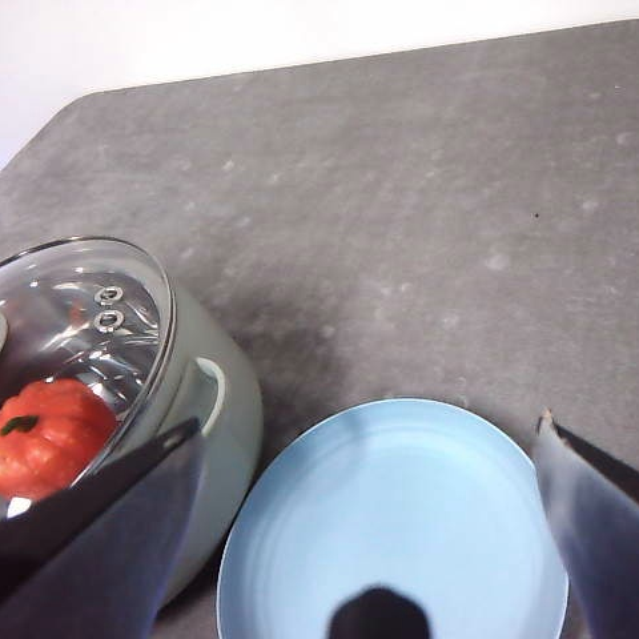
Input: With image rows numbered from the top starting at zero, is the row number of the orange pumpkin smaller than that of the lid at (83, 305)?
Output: No.
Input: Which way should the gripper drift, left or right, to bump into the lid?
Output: Left.
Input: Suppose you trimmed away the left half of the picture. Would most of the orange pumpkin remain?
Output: No.
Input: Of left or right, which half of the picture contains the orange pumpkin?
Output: Left.
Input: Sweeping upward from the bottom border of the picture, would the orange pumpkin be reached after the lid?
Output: No.
